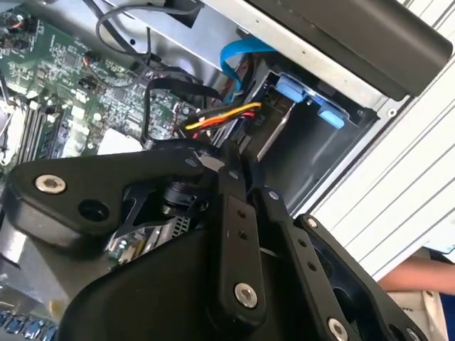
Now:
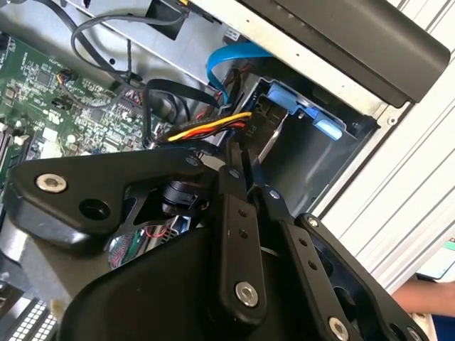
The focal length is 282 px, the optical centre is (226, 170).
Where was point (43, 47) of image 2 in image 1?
[68, 29]
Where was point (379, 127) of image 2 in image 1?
[378, 118]
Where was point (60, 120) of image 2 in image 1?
[87, 99]
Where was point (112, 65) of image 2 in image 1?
[133, 45]
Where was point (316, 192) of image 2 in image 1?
[320, 173]
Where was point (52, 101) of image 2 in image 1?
[79, 82]
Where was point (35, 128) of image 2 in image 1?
[64, 107]
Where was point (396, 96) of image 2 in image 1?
[396, 90]
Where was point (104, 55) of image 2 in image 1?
[125, 36]
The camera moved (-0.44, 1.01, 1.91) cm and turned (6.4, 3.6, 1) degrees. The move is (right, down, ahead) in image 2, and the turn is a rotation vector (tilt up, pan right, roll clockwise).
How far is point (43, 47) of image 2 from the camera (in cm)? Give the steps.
Same point in image 1: (68, 29)
Lens distortion: small
Corrected for the turn = (68, 29) rotated by (-6.4, -3.6, -1) degrees = (50, 65)
Disparity in y = 65 − 47 = 18 px
Pixels from centre = 65 − 170 = -105 px
Depth = (focal length × move down − pixels from centre × move ahead) / disparity = (282 × 1.01 − (-105) × 1.91) / 18 = (284.82 − (-200.55)) / 18 = 485.37 / 18 = 27.0 cm
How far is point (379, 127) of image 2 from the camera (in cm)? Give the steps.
Same point in image 1: (378, 118)
Lens distortion: small
Corrected for the turn = (378, 118) rotated by (-6.4, -3.6, -1) degrees = (353, 149)
Disparity in x = 353 − 379 = -26 px
Pixels from centre = 353 − 226 = 127 px
Depth = (focal length × move right − pixels from centre × move ahead) / disparity = (282 × (-0.44) − 127 × 1.91) / (-26) = (-124.08 − 242.57) / (-26) = -366.65 / (-26) = 14.1 cm
